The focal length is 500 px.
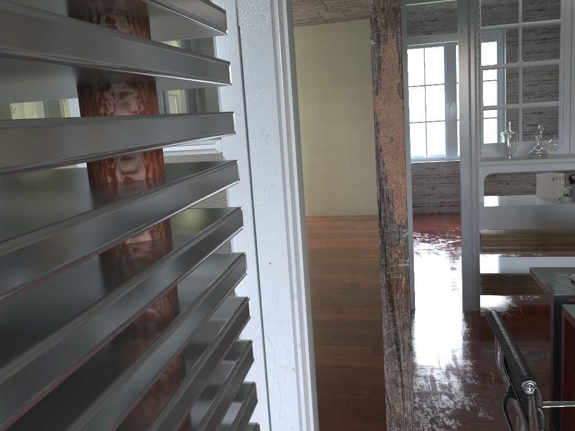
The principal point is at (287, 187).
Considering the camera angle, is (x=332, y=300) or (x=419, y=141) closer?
(x=332, y=300)

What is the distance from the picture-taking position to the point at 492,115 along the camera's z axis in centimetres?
411

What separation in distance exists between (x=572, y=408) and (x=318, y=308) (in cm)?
224

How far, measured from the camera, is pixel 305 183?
26.3ft

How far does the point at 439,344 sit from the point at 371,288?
1218mm

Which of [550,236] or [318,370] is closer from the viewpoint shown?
[318,370]

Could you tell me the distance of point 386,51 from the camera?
110 cm

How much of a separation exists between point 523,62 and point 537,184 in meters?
1.00

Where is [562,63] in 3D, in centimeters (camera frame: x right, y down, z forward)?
(217, -98, 393)

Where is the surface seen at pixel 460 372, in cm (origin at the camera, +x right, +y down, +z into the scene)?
(108, 116, 312)

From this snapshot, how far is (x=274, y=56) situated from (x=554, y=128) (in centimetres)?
342

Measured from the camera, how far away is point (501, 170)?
4.01m

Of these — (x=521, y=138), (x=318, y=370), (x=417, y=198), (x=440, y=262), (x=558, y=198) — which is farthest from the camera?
(x=417, y=198)

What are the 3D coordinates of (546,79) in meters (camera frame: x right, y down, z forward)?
(2.08, -0.87, 3.99)

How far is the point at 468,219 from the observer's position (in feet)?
12.9

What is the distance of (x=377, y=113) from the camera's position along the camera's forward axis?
1.13m

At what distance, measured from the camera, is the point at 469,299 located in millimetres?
4031

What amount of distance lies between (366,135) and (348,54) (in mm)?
1266

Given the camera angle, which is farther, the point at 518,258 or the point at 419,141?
the point at 419,141

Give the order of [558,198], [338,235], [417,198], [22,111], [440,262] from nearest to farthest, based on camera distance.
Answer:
[22,111]
[558,198]
[440,262]
[338,235]
[417,198]

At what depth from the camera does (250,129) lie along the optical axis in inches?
57.6

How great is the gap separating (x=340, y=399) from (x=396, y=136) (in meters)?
2.25

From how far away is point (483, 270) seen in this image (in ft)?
13.2
